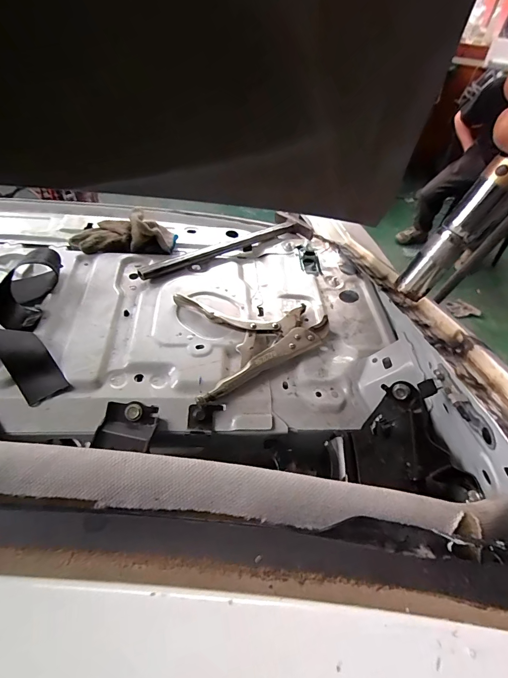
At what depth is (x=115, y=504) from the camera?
142mm

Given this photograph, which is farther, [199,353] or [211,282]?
[211,282]

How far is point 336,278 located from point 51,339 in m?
0.430

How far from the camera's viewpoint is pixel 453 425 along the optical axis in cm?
34.4

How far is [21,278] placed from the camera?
55.7 centimetres

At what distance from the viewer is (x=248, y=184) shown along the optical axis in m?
0.476

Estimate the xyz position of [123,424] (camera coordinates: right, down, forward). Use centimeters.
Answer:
(-14.9, 9.8, 40.9)

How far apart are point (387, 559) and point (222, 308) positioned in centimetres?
42.1

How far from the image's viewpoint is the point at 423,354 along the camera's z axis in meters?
0.385

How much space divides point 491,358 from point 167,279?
1.422ft

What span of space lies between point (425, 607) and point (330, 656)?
0.143 ft

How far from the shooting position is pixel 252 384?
0.455m

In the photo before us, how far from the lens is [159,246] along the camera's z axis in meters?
0.593

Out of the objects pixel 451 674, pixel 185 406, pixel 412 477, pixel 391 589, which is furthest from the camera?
pixel 185 406

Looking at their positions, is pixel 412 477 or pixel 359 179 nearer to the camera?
pixel 412 477

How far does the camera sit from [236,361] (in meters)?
0.478

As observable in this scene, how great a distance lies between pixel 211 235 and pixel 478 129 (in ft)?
8.093

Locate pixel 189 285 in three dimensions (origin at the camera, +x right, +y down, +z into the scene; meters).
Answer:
(-0.098, -0.081, 0.548)

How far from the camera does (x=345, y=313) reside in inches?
21.39

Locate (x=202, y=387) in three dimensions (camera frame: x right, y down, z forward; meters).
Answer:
(-0.063, 0.059, 0.441)

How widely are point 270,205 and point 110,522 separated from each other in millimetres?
458

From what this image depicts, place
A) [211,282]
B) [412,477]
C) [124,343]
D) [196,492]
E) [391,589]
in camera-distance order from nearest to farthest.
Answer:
[391,589] → [196,492] → [412,477] → [124,343] → [211,282]

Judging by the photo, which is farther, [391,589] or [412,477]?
[412,477]
